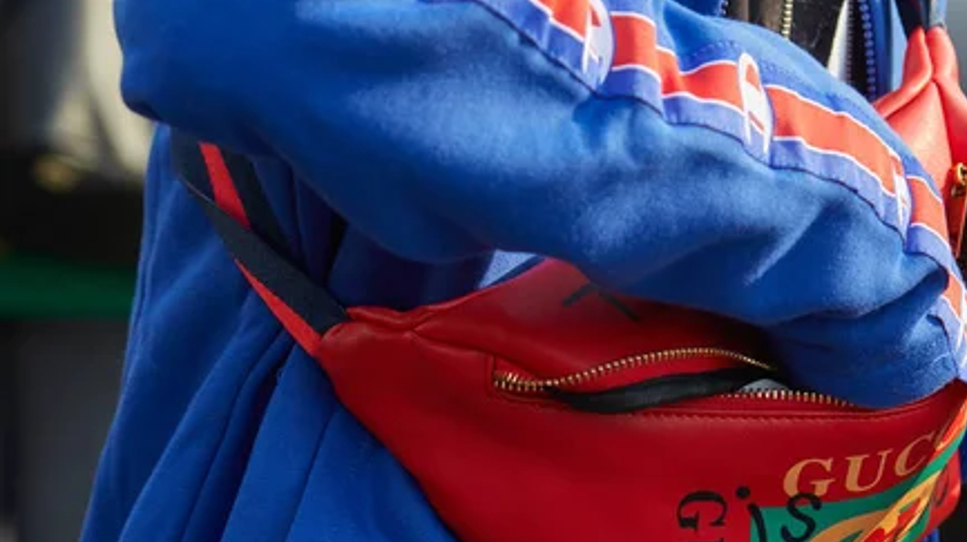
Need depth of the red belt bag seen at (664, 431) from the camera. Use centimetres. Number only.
145.3
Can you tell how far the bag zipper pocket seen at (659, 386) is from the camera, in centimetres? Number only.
143.8
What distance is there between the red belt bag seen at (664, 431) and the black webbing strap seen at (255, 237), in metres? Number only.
0.231
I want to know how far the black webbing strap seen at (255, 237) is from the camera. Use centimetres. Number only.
147.5
